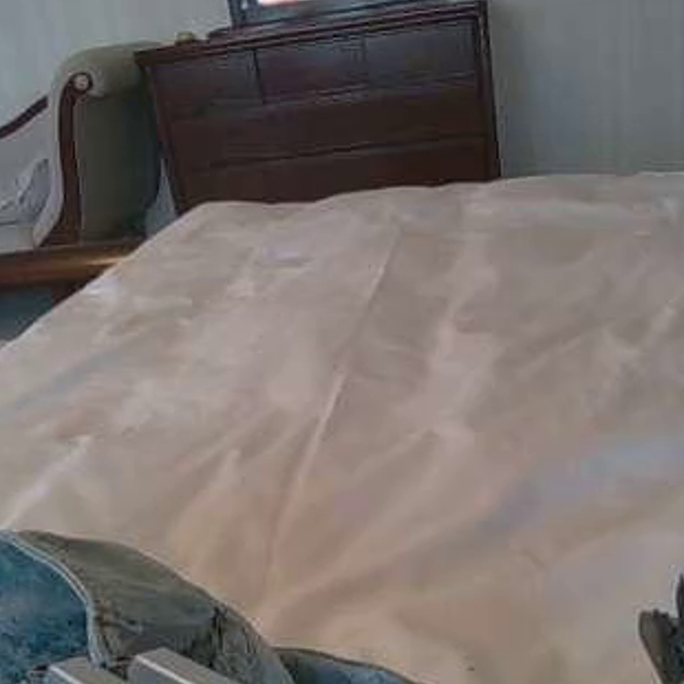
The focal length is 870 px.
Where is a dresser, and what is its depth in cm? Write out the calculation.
Pixel: (312, 109)
Edge pixels: (158, 124), (491, 86)
Apparent span = sqrt((491 - 158)^2 + (124 - 86)^2) = 335 px
True span ≈ 113.1 cm
Depth = focal length * true span / apparent span = 870 * 113.1 / 335 = 293.7 cm
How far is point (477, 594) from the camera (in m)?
0.513
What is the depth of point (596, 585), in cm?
50.5
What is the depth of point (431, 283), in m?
1.016
